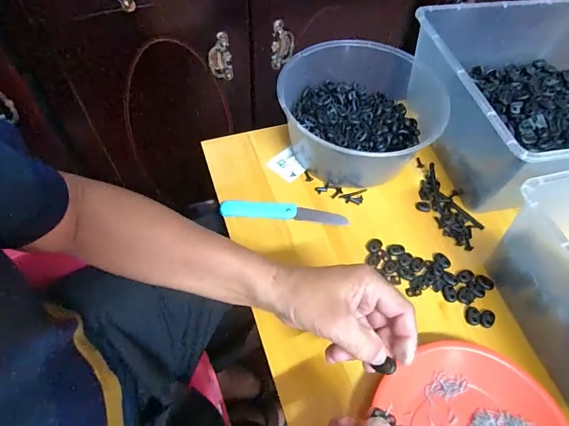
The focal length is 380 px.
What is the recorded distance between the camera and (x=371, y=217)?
1.683ft

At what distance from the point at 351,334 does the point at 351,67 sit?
1.440ft

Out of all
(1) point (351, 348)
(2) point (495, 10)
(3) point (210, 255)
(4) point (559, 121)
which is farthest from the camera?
(2) point (495, 10)

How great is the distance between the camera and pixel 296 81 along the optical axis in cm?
57.1

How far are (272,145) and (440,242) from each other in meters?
0.292

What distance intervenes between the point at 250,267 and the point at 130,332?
0.223 metres

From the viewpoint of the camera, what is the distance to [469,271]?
1.543 feet

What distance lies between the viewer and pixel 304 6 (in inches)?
24.25

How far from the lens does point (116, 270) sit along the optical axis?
1.241 ft

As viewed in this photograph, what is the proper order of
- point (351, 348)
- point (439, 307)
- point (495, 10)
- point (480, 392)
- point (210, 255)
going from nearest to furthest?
point (351, 348) → point (210, 255) → point (480, 392) → point (439, 307) → point (495, 10)

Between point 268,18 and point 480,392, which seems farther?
point 268,18

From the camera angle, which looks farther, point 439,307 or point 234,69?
point 234,69

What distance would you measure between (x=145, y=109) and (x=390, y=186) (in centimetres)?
43.8

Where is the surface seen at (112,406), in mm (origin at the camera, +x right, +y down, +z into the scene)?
(-171, 193, 375)

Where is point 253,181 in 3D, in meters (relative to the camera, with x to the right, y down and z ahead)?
(-0.050, -0.051, 0.610)

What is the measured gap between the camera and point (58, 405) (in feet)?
1.057

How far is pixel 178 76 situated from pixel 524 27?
22.96 inches

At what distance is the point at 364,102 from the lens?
0.593 metres

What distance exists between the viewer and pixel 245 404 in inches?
29.79

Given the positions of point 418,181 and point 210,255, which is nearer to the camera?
point 210,255

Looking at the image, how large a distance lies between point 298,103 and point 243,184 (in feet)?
0.501

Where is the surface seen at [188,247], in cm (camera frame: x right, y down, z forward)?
(-9.0, 3.2, 35.3)

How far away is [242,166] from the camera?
1.978ft
